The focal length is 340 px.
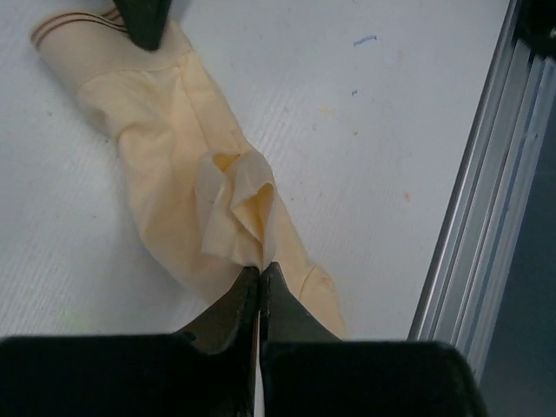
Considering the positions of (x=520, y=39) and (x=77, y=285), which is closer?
(x=77, y=285)

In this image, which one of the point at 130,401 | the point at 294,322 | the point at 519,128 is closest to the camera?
the point at 130,401

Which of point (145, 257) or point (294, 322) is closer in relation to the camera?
point (294, 322)

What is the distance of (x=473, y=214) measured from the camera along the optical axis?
12.09 inches

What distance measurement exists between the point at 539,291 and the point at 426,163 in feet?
0.63

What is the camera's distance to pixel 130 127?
18.1 centimetres

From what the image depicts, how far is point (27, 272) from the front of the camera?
7.11 inches

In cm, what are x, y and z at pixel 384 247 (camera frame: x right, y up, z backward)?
(8.1, -2.9, -27.2)

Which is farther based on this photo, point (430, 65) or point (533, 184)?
point (533, 184)

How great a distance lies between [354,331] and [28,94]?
0.26 m

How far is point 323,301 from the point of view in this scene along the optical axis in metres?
0.24

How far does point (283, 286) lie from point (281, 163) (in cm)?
14.0

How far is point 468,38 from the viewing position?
12.14 inches

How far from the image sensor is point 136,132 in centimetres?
18.4

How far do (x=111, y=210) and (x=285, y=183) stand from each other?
0.11m

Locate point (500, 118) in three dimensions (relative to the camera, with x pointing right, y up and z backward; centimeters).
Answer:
(21.0, 9.0, -32.4)

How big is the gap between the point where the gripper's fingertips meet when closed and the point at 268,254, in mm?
6

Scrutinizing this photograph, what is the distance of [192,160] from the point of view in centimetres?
20.0

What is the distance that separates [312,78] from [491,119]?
0.19 m

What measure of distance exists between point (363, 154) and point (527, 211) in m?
0.20

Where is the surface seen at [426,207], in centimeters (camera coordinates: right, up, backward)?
(12.2, 0.4, -28.9)

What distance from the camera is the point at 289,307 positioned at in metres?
0.09

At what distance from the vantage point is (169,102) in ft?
0.65

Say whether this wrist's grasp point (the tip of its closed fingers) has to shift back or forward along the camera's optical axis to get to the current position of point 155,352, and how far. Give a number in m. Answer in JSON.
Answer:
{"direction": "back", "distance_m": 0.116}

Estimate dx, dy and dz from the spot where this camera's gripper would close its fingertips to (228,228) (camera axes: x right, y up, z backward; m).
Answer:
(-0.017, 0.016, -0.008)

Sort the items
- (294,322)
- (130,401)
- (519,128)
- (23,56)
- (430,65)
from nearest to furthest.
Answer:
(130,401) < (294,322) < (23,56) < (430,65) < (519,128)

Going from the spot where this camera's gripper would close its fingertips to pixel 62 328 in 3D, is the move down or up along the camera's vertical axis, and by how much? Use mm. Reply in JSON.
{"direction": "down", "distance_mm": 41}
